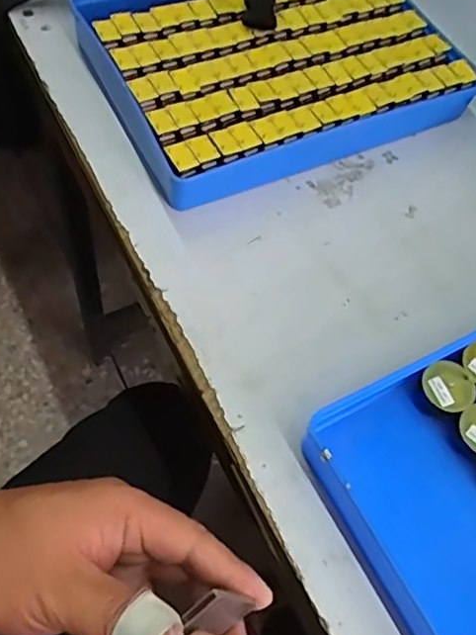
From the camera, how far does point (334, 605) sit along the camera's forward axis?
355 millimetres

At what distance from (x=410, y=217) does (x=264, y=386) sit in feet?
0.687

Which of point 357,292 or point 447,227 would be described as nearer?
point 357,292

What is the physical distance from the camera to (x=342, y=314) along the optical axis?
0.454 metres

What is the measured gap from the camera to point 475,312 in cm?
47.1

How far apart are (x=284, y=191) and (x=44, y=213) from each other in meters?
0.897

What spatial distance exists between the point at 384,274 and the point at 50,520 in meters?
0.323

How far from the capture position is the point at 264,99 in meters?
0.487

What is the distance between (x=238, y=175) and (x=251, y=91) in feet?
0.252

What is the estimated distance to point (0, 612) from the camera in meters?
0.245

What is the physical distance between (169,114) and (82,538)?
33.1cm

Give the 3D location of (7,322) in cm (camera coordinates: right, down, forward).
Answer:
(-48.5, 1.1, 121.5)

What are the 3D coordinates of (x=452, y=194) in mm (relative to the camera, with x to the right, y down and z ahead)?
(191, -109, 531)

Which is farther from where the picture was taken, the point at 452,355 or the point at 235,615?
the point at 452,355

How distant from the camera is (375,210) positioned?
50.7 centimetres

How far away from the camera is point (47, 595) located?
24.6 cm

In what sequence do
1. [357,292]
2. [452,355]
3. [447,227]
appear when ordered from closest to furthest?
[452,355] → [357,292] → [447,227]

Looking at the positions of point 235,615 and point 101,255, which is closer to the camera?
point 235,615

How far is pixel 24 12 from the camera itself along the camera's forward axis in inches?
21.95

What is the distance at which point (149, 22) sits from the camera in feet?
1.680

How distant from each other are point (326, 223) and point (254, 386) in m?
0.159

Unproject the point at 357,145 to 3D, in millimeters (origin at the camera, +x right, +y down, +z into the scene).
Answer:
(106, -152, 525)

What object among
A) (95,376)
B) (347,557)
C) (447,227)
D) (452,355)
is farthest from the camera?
(95,376)
